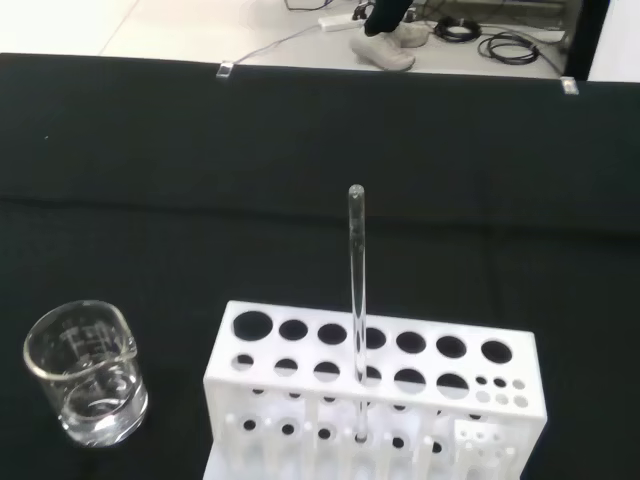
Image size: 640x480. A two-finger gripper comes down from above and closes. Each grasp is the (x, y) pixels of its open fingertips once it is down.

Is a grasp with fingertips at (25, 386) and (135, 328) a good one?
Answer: Yes

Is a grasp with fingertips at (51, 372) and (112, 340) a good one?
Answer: No

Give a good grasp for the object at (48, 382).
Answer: [[20, 389], [145, 333]]

